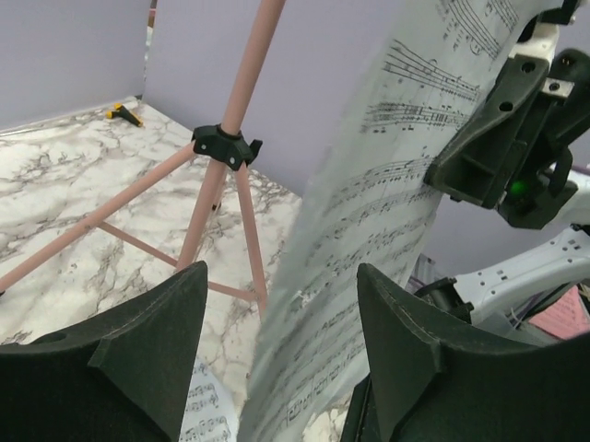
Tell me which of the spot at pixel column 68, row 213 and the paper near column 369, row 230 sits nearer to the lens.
paper near column 369, row 230
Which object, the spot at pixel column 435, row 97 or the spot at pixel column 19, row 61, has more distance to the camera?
spot at pixel column 19, row 61
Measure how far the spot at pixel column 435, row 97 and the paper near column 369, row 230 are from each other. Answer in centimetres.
6.6
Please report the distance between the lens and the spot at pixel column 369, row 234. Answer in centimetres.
16.9
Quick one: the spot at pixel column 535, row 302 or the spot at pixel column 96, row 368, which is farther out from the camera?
spot at pixel column 535, row 302
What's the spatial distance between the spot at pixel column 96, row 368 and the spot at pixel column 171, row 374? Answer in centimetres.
4.3
